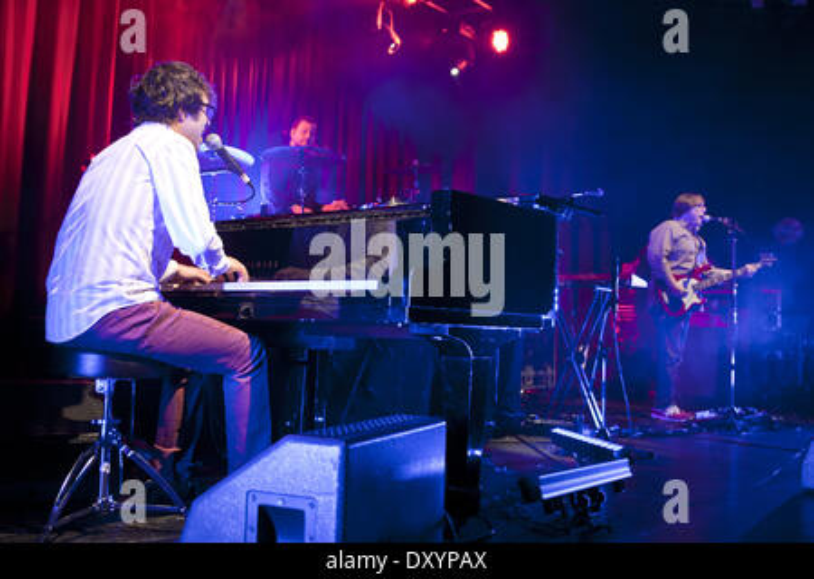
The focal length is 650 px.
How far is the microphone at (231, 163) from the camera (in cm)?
299.6
